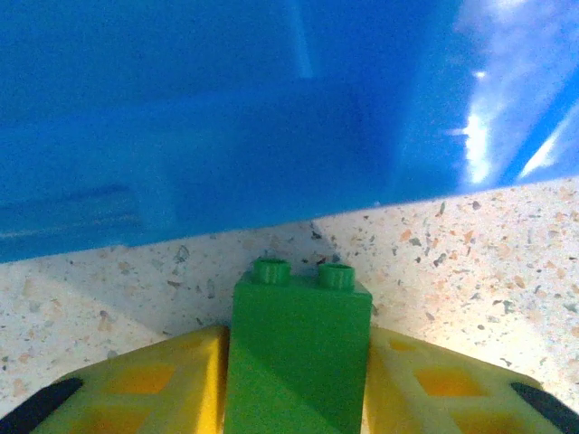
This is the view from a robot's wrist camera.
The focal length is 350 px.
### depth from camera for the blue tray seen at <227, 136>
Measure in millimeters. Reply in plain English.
The distance from the camera to the blue tray seen at <227, 136> is 37 millimetres.

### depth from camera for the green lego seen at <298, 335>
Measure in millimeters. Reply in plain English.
The distance from the camera to the green lego seen at <298, 335> is 79 millimetres.

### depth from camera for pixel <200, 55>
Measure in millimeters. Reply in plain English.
The distance from the camera to pixel <200, 55> is 89 millimetres.

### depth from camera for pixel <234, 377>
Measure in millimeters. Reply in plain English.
The distance from the camera to pixel <234, 377> is 80 millimetres.

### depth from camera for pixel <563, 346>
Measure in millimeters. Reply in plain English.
The distance from the camera to pixel <563, 346> is 95 millimetres.

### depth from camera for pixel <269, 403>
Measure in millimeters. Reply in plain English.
The distance from the camera to pixel <269, 403> is 80 millimetres.

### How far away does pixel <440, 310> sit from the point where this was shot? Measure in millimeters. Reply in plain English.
From where the picture was taken, pixel <440, 310> is about 94 millimetres away.

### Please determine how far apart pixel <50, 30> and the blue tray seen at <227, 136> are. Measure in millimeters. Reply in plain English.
Measured point to point, pixel <50, 30> and the blue tray seen at <227, 136> are 85 millimetres apart.

